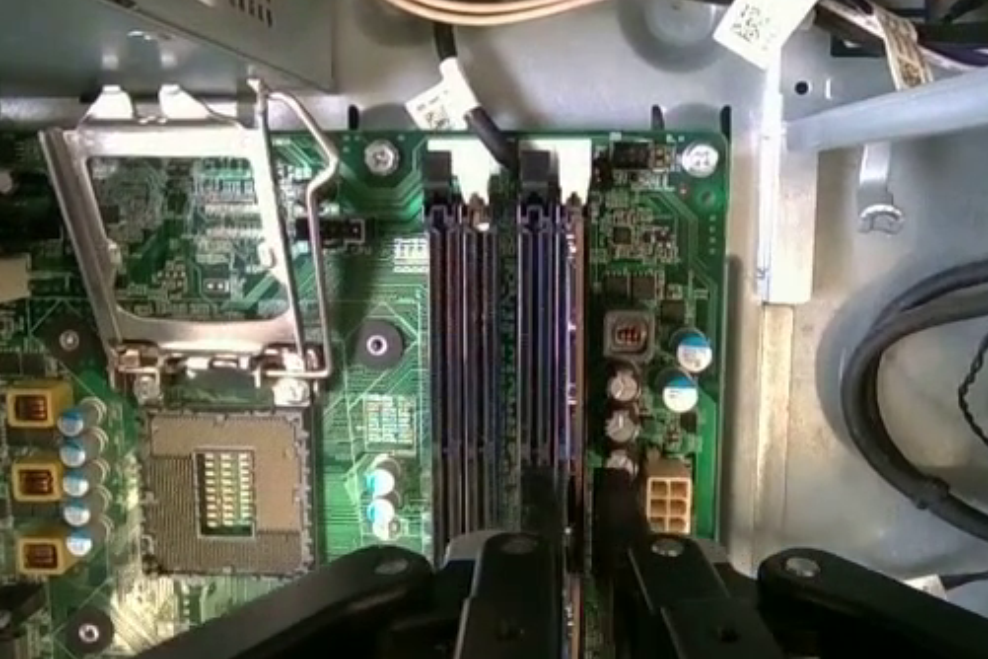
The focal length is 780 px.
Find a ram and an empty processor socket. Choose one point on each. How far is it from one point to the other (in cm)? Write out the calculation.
Ram: at (574, 387), depth: about 16.7 cm
Empty processor socket: at (213, 490), depth: about 18.8 cm
Gap in the image plane: about 9.1 cm
Depth gap = 18.8 - 16.7 = 2.1 cm
Straight-line distance = sqrt(gap in the image plane^2 + depth gap^2) = sqrt(9.1^2 + 2.1^2) = 9.3 cm
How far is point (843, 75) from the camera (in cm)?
17.6
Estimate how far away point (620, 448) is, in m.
0.174
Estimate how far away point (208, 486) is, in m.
0.188
